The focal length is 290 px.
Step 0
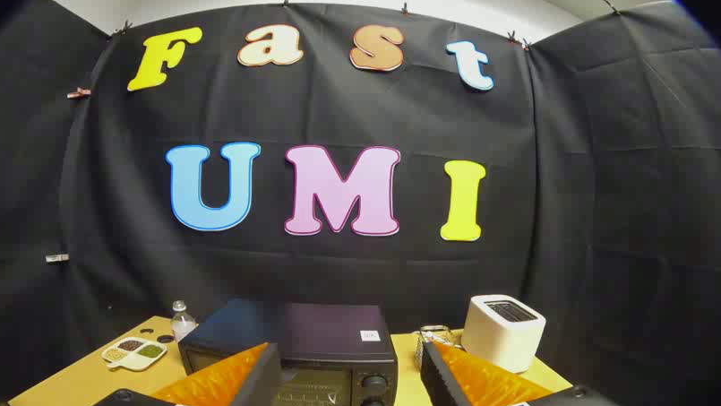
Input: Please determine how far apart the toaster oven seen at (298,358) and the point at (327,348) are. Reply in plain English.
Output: Around 2 in.
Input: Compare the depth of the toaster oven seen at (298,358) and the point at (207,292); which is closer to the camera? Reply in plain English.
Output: The toaster oven seen at (298,358), I think.
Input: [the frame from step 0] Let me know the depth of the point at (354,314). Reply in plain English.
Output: Approximately 19 in.
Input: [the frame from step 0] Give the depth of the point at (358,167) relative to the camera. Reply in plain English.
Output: I'd say 35 in.
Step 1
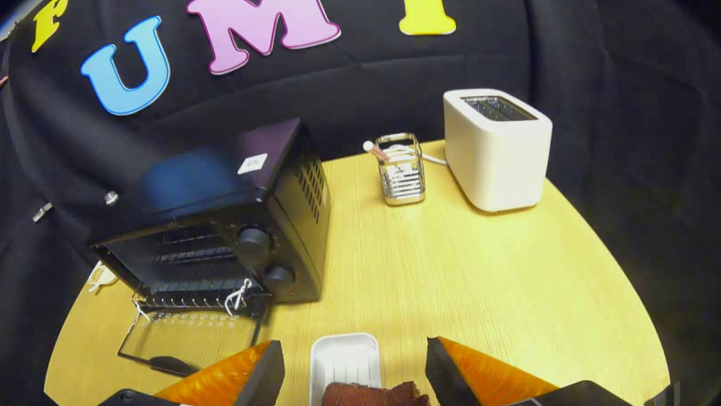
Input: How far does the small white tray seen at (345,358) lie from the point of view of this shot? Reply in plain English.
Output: The camera is 10 in from the small white tray seen at (345,358).
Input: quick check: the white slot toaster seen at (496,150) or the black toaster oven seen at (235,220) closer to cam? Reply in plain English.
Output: It's the black toaster oven.
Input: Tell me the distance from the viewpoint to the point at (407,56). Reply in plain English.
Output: About 26 in from the camera.
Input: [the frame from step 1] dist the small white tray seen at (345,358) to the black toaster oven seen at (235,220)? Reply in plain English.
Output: About 7 in.
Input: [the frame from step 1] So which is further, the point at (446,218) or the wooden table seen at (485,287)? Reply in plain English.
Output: The point at (446,218), by depth.
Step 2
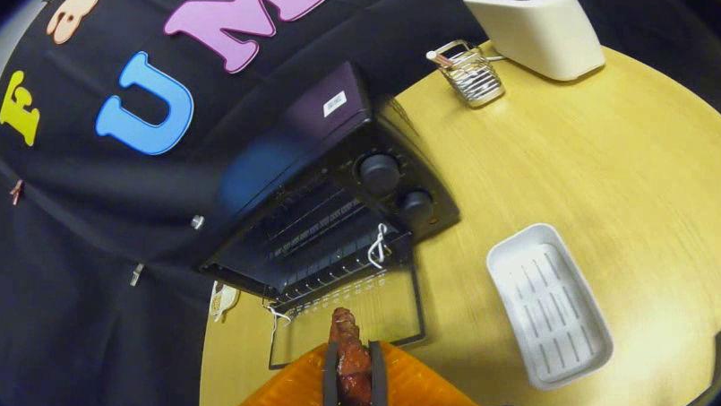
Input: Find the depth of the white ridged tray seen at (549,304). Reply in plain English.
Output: That's 8 in.
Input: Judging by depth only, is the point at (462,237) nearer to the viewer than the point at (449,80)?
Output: Yes.
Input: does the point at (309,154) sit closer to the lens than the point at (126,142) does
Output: Yes.
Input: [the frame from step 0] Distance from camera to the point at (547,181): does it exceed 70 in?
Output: No.
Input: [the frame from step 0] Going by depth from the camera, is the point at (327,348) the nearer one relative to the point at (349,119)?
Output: Yes.
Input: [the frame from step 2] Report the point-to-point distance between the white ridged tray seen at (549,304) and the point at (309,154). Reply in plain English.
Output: Around 10 in.
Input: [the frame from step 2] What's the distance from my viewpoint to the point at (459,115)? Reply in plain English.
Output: Around 18 in.
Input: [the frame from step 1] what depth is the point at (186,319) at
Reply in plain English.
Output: Roughly 14 in.
